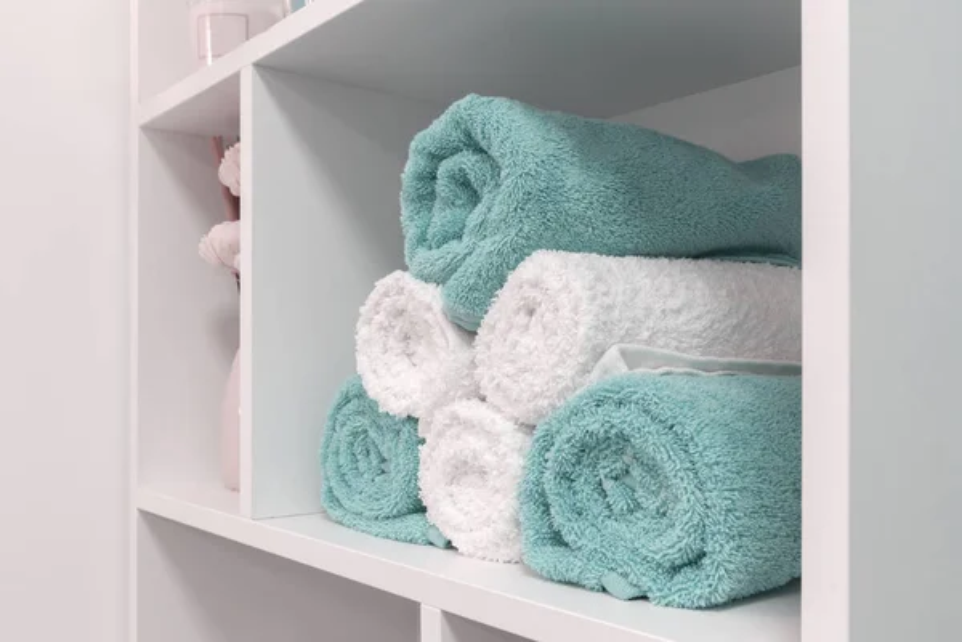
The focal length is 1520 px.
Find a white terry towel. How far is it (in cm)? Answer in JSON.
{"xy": [626, 312], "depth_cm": 91.9}
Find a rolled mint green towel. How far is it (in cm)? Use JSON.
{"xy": [578, 198], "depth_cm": 94.8}
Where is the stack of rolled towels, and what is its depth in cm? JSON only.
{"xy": [581, 361], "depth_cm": 91.1}
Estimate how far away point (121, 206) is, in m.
1.367
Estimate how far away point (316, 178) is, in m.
1.183
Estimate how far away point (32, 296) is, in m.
1.309
